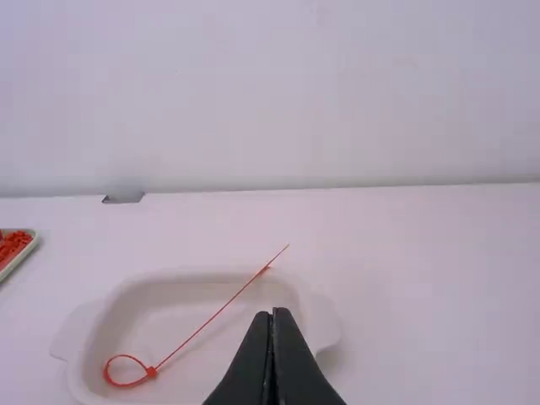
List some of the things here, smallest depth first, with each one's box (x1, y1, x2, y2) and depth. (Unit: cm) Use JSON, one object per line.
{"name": "red zip tie", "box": [103, 244, 289, 388], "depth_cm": 28.3}
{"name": "white container", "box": [51, 266, 340, 405], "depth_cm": 33.5}
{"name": "white tray", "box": [0, 229, 39, 283], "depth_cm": 40.7}

